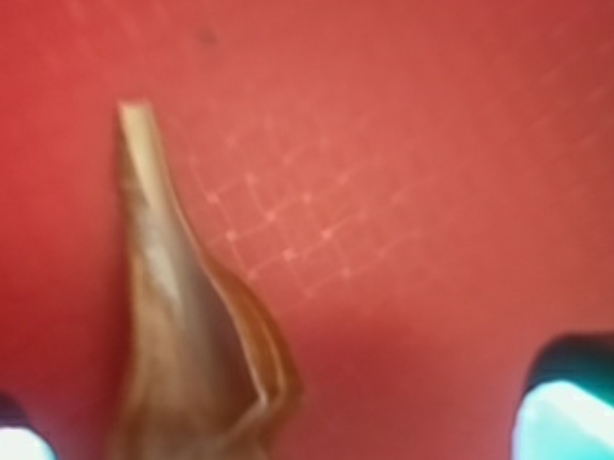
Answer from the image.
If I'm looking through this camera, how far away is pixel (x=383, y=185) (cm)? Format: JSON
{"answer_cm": 12.6}
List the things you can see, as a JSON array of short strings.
["brown papery husk-like object", "red textured surface", "gripper fingertips"]
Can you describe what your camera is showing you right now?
I see a dry, papery brown object with a narrow pale tip, a bit like a garlic skin or husk, on a red surface. The surface has a faint grid-like texture that catches the light near the middle. Parts of my gripper, dark with bright pale-blue or white tips, show at the lower left and lower right corners.
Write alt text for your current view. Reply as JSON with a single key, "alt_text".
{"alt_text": "Close-up of a dry, brown, papery husk-like object with a pale narrow tip on a textured red surface, with gripper tips at the bottom corners."}
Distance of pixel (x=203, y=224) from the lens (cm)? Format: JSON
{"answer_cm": 11.8}
